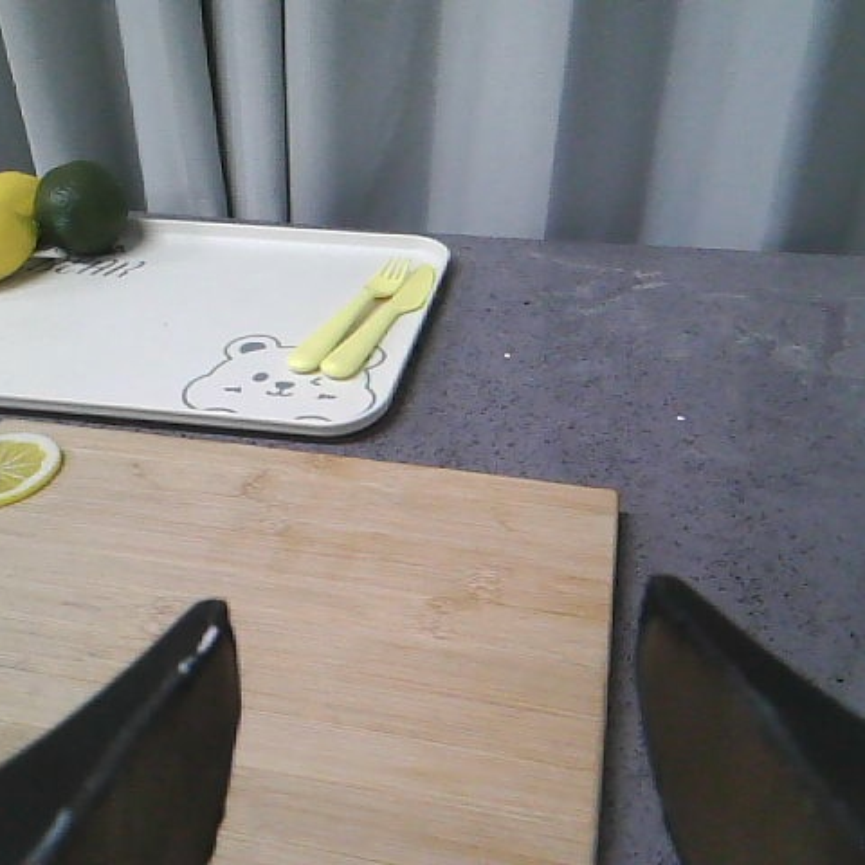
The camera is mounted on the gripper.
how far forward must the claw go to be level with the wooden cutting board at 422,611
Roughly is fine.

Roughly 21 centimetres ahead of the tips.

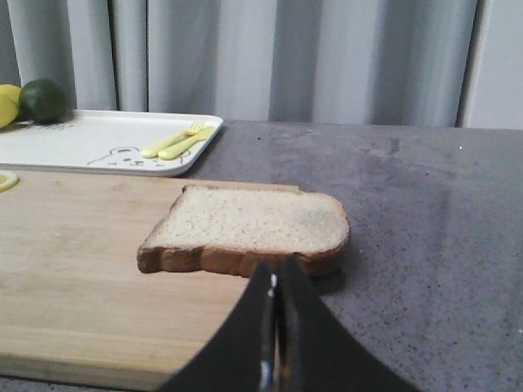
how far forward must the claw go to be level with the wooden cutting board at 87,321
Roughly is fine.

Roughly 9 centimetres ahead of the tips.

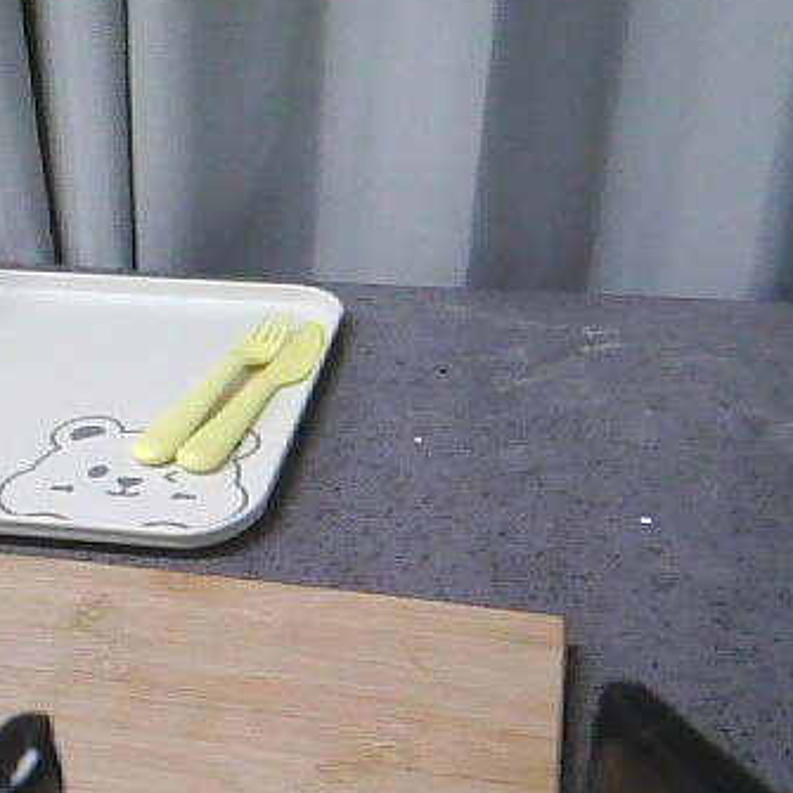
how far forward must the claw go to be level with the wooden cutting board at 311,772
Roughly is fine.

Roughly 21 centimetres ahead of the tips.

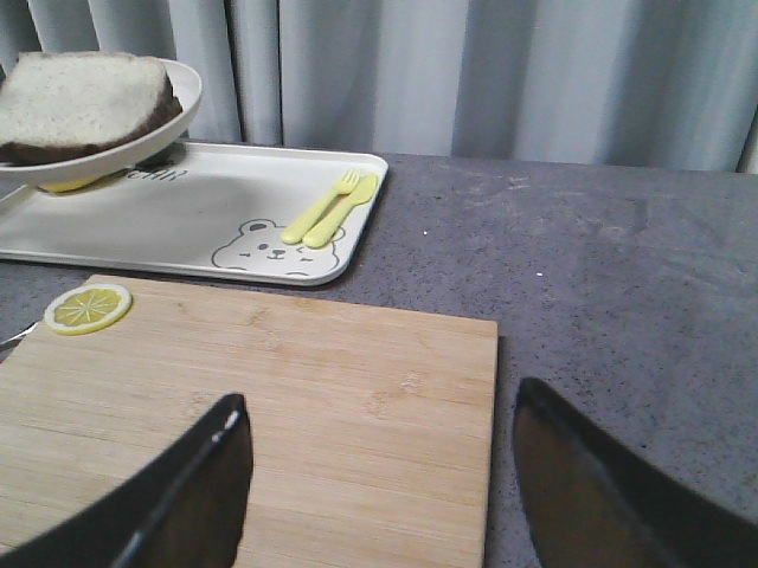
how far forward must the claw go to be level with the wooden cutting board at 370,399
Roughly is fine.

Roughly 21 centimetres ahead of the tips.

